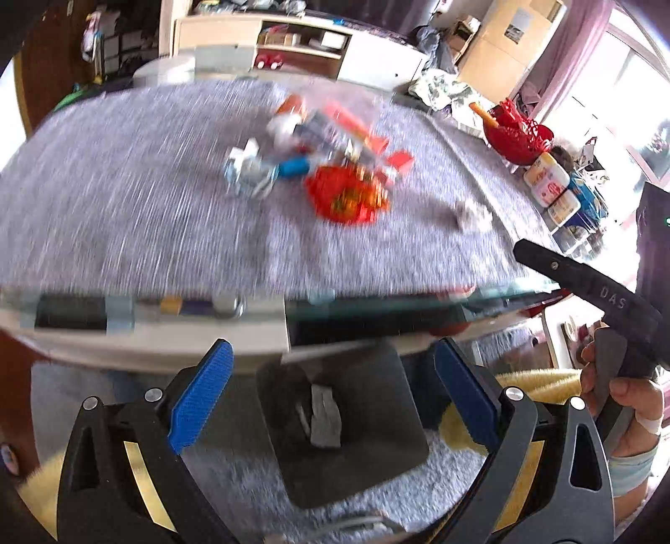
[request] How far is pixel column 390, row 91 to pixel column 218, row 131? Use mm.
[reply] 1525 mm
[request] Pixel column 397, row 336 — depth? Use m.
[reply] 0.370 m
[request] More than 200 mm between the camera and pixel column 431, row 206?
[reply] yes
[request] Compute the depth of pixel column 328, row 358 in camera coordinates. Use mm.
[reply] 316 mm
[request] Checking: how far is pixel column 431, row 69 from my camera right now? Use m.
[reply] 1.222 m
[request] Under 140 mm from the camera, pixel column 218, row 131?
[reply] no
